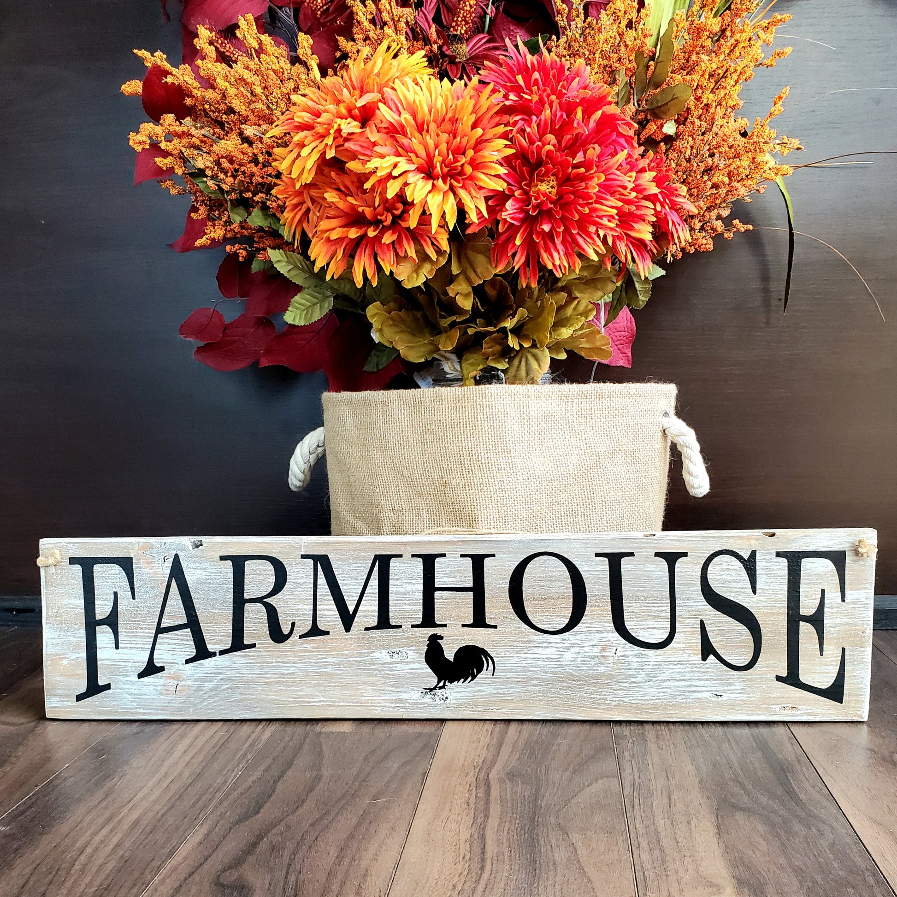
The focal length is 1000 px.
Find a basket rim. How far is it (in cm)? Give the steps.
Pixel: (491, 392)
Edges: (321, 398), (676, 386)
Apparent size = √((676 - 321)² + (398 - 386)²) = 355 px
Physical size ≈ 29.0 cm
Distance from the camera = focal length · physical size / apparent size = 1000 · 29.0 / 355 = 81.7 cm
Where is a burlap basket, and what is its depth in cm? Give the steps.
Pixel: (501, 458)
Edges: (293, 465), (699, 455)
Apparent size = √((699 - 293)² + (465 - 455)²) = 406 px
Physical size ≈ 33.3 cm
Distance from the camera = focal length · physical size / apparent size = 1000 · 33.3 / 406 = 82.0 cm
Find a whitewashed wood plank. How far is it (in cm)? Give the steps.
Pixel: (511, 642)
Edges: (47, 630), (869, 623)
Apparent size = √((869 - 47)² + (630 - 623)²) = 822 px
Physical size ≈ 65.9 cm
Distance from the camera = focal length · physical size / apparent size = 1000 · 65.9 / 822 = 80.2 cm
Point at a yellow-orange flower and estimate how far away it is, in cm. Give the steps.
Pixel: (437, 148)
Edges: (374, 119), (503, 182)
Apparent size = √((503 - 374)² + (182 - 119)²) = 144 px
Physical size ≈ 10.5 cm
Distance from the camera = focal length · physical size / apparent size = 1000 · 10.5 / 144 = 72.9 cm
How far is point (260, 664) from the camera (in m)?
0.81
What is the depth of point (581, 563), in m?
0.80
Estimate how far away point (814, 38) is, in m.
1.02
